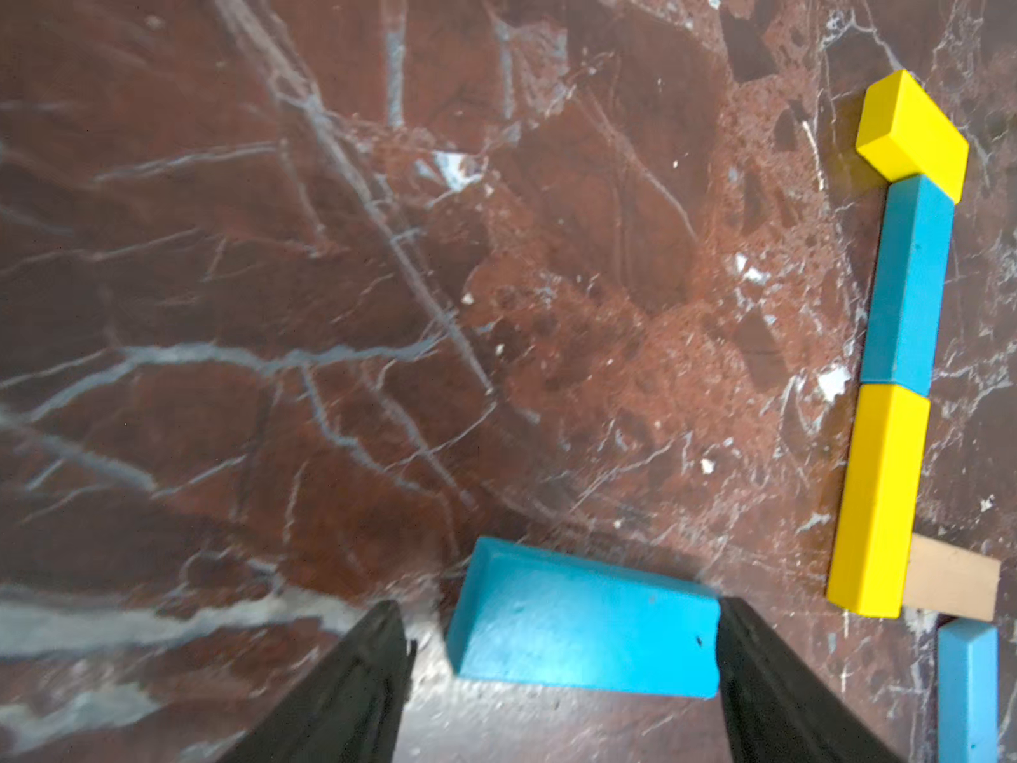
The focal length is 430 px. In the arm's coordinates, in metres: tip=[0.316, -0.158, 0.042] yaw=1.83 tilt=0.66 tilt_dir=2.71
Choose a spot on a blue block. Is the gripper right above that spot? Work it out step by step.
Blue block: at (559, 621)
Going straight down, the gripper lands at: (527, 587)
Gap right in the image ~ 0.009 m
Gap up in the image ~ -0.010 m
Image right, in the arm's axes = (cos(yaw), sin(yaw)) = (cos(1.83), sin(1.83)) = (-0.256, 0.967)
Image up, in the arm's axes = (-sin(yaw), cos(yaw)) = (-0.967, -0.256)
Move = gap right * image right + gap up * image up = 0.009 * (-0.256, 0.967) + (-0.010) * (-0.967, -0.256) = (0.007, 0.011) m
Goal = tip + move = (0.316, -0.158) + (0.007, 0.011) = (0.323, -0.147) m
Length of the move = sqrt(0.007**2 + 0.011**2) = 0.013 m
Lined up (within 0.02 m)? 0.013 < 0.02, so yes
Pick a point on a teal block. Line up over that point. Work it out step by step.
Teal block: at (965, 637)
Going straight down, the gripper lands at: (527, 587)
Gap right in the image ~ 0.243 m
Gap up in the image ~ -0.071 m
Image right, in the arm's axes = (cos(yaw), sin(yaw)) = (cos(1.83), sin(1.83)) = (-0.256, 0.967)
Image up, in the arm's axes = (-sin(yaw), cos(yaw)) = (-0.967, -0.256)
Move = gap right * image right + gap up * image up = 0.243 * (-0.256, 0.967) + (-0.071) * (-0.967, -0.256) = (0.006, 0.253) m
Goal = tip + move = (0.316, -0.158) + (0.006, 0.253) = (0.322, 0.095) m
Length of the move = sqrt(0.006**2 + 0.253**2) = 0.253 m
Already lined up (within 0.02 m)? 0.253 >= 0.02, so no
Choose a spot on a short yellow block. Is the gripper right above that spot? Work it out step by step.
Short yellow block: at (911, 141)
Going straight down, the gripper lands at: (527, 587)
Gap right in the image ~ 0.176 m
Gap up in the image ~ 0.150 m
Image right, in the arm's axes = (cos(yaw), sin(yaw)) = (cos(1.83), sin(1.83)) = (-0.256, 0.967)
Image up, in the arm's axes = (-sin(yaw), cos(yaw)) = (-0.967, -0.256)
Move = gap right * image right + gap up * image up = 0.176 * (-0.256, 0.967) + 0.150 * (-0.967, -0.256) = (-0.190, 0.132) m
Goal = tip + move = (0.316, -0.158) + (-0.190, 0.132) = (0.126, -0.026) m
Length of the move = sqrt((-0.190)**2 + 0.132**2) = 0.231 m
Lined up (within 0.02 m)? 0.231 >= 0.02, so no
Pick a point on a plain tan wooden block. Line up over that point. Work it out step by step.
Plain tan wooden block: at (953, 576)
Going straight down, the gripper lands at: (527, 587)
Gap right in the image ~ 0.220 m
Gap up in the image ~ -0.036 m, ignoring height (the point only appears above the landing spot because of the viewpoint)
Image right, in the arm's axes = (cos(yaw), sin(yaw)) = (cos(1.83), sin(1.83)) = (-0.256, 0.967)
Image up, in the arm's axes = (-sin(yaw), cos(yaw)) = (-0.967, -0.256)
Move = gap right * image right + gap up * image up = 0.220 * (-0.256, 0.967) + (-0.036) * (-0.967, -0.256) = (-0.022, 0.222) m
Goal = tip + move = (0.316, -0.158) + (-0.022, 0.222) = (0.294, 0.064) m
Length of the move = sqrt((-0.022)**2 + 0.222**2) = 0.223 m
Already lined up (within 0.02 m)? 0.223 >= 0.02, so no
